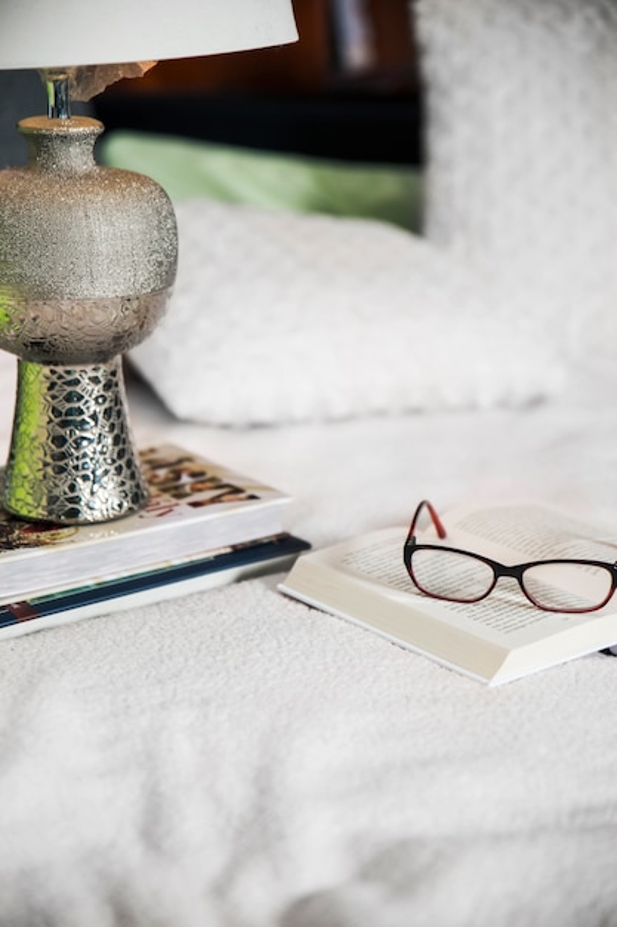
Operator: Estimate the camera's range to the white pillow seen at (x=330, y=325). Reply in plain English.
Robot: Along the camera's viewing axis, the white pillow seen at (x=330, y=325) is 5.4 ft out.
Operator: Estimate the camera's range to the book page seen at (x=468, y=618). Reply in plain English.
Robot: Along the camera's viewing axis, the book page seen at (x=468, y=618) is 3.8 ft out.
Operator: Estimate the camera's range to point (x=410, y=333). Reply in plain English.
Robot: Along the camera's viewing axis, point (x=410, y=333) is 5.5 ft out.
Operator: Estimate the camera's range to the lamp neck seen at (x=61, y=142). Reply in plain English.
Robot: Along the camera's viewing axis, the lamp neck seen at (x=61, y=142) is 4.0 ft out.
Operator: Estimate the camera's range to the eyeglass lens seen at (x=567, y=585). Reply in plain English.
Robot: Along the camera's viewing axis, the eyeglass lens seen at (x=567, y=585) is 4.0 ft out.
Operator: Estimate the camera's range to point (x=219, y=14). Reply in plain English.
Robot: Along the camera's viewing axis, point (x=219, y=14) is 3.8 ft out.
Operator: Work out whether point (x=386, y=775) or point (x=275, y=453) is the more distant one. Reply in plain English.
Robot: Comparing how far point (x=386, y=775) and point (x=275, y=453) are from the camera, the farther is point (x=275, y=453).
